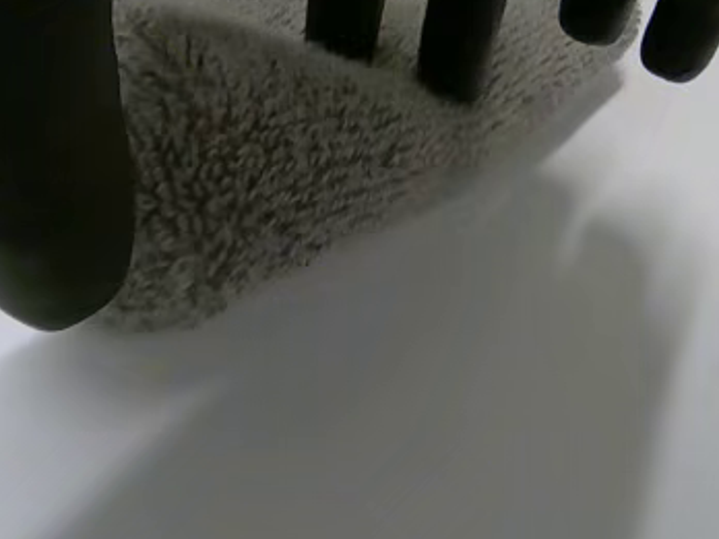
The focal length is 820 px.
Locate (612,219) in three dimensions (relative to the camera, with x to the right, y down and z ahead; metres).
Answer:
(0.094, -0.019, 0.303)

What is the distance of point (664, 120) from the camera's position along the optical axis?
352mm

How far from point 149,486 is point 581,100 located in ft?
0.79

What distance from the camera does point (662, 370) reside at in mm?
258

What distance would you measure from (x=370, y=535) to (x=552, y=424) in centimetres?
6.6

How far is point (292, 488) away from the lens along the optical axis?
21.0 cm

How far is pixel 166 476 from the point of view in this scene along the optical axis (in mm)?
207

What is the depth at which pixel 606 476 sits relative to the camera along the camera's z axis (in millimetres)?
229

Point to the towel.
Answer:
(259, 143)

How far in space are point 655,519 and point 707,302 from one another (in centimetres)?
9.0

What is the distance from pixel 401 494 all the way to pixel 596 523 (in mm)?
53

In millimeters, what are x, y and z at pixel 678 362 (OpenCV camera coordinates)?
(102, 30, 261)

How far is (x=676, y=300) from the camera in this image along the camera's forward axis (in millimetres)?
280

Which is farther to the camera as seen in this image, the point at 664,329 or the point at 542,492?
the point at 664,329

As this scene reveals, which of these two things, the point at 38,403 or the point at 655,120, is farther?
the point at 655,120

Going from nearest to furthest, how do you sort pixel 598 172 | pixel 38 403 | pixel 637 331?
pixel 38 403 < pixel 637 331 < pixel 598 172

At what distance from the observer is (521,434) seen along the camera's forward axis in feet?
0.77

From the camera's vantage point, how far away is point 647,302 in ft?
0.91
